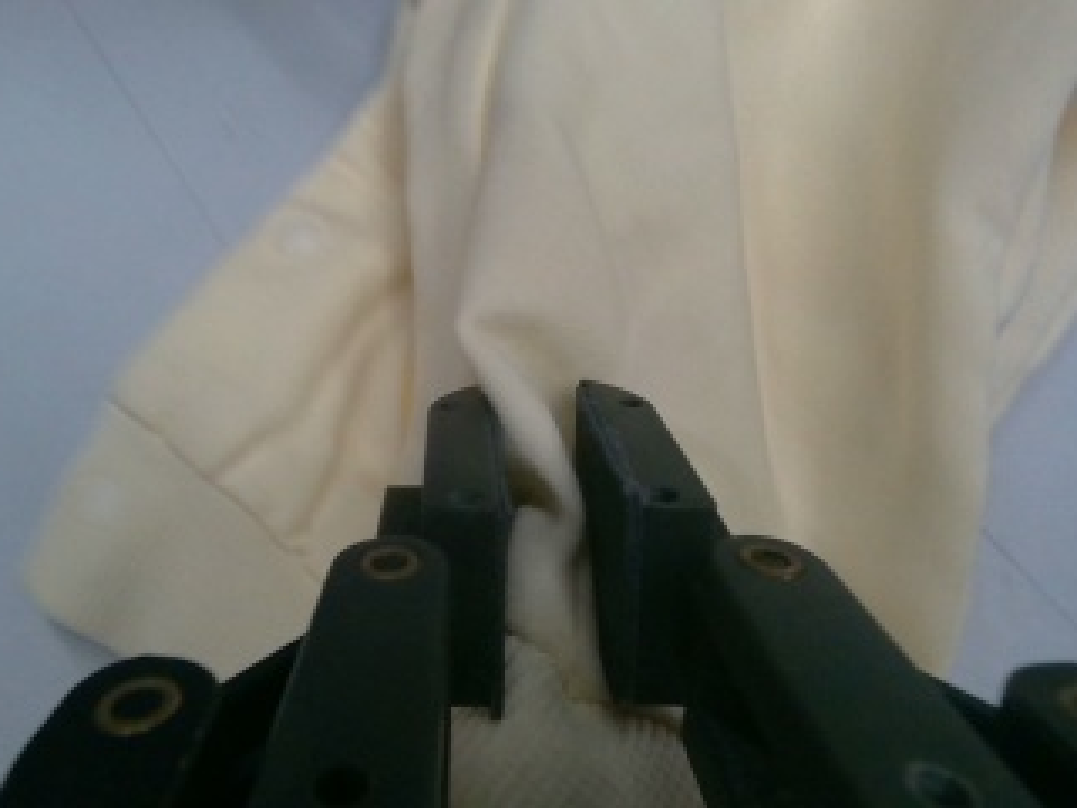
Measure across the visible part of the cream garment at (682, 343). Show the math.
Real size ≈ 15.0 cm
Opposite edges: (307, 180), (983, 475)
Apparent size = √((983 − 307)² + (475 − 180)²) = 738 px
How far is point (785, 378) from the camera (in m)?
0.15
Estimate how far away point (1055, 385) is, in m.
0.15
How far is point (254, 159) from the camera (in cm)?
17.9
